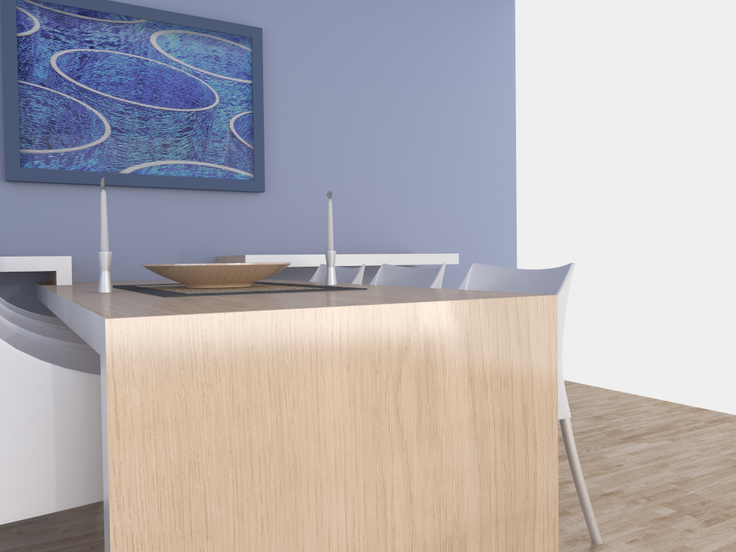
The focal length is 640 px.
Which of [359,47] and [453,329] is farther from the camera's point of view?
[359,47]

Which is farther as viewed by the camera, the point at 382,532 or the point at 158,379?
the point at 382,532

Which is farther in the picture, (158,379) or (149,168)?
(149,168)

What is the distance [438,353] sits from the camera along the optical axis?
1.34 m

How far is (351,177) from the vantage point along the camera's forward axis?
3.89 metres

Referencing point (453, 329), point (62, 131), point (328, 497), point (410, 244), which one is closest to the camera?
point (328, 497)

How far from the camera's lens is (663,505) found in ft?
6.77

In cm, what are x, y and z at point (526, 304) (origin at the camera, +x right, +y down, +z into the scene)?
(36, 7, 147)

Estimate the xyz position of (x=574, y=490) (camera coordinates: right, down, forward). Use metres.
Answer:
(0.72, 0.74, 2.21)

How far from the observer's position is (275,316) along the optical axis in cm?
116

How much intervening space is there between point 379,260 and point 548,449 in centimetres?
205

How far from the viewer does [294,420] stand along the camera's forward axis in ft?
3.87

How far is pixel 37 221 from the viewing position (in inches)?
120

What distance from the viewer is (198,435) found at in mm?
1091

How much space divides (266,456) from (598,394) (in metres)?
3.05

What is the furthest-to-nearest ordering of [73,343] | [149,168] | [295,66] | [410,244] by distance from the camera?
[410,244] → [295,66] → [149,168] → [73,343]

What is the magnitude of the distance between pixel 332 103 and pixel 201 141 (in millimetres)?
869

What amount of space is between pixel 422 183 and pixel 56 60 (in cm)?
219

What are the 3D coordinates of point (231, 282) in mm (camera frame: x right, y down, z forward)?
(-444, 22, 2080)

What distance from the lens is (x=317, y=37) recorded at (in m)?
3.76

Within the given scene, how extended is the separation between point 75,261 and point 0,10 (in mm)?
1201

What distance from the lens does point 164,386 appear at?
106cm

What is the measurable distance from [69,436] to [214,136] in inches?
98.4
